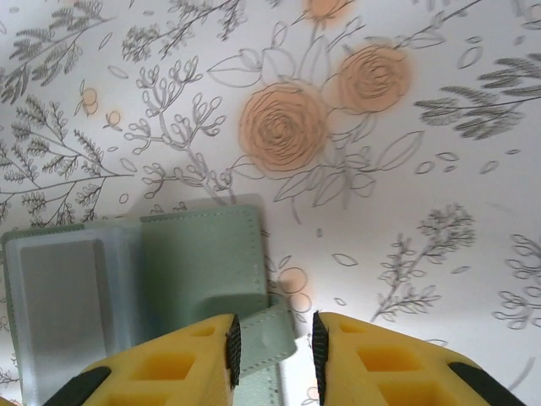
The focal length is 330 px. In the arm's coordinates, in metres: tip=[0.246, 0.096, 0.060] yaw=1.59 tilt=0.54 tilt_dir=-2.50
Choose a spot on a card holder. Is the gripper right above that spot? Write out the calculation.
Card holder: pixel (199, 262)
Where the gripper would land: (314, 286)
Error right in the picture ~ -0.053 m
Error up in the picture ~ 0.008 m
Picture right, in the arm's axes = (cos(yaw), sin(yaw)) = (cos(1.59), sin(1.59)) = (-0.019, 1.000)
Picture up, in the arm's axes = (-sin(yaw), cos(yaw)) = (-1.000, -0.019)
Move = error right * picture right + error up * picture up = -0.053 * (-0.019, 1.000) + 0.008 * (-1.000, -0.019) = (-0.007, -0.053) m
Goal = tip + move = (0.246, 0.096) + (-0.007, -0.053) = (0.239, 0.043) m
Length of the move = sqrt((-0.007)**2 + (-0.053)**2) = 0.053 m
Lined up (within 0.02 m)? 0.053 >= 0.02, so no
